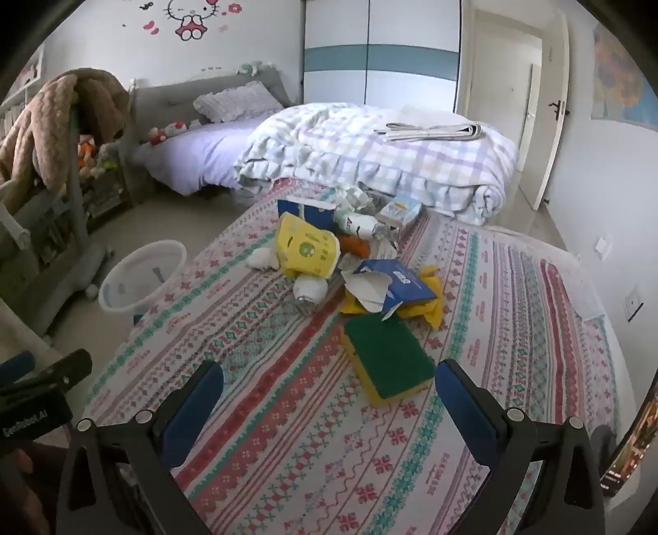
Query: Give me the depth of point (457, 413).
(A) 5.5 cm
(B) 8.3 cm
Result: (B)
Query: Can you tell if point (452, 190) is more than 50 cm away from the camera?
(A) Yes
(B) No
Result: (B)
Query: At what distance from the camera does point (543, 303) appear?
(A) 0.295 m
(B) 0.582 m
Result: (A)
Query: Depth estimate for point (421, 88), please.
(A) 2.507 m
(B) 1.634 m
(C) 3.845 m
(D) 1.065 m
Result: (B)
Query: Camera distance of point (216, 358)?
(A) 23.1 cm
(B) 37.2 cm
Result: (A)
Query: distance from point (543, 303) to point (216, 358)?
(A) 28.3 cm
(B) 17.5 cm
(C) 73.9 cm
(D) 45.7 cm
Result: (D)
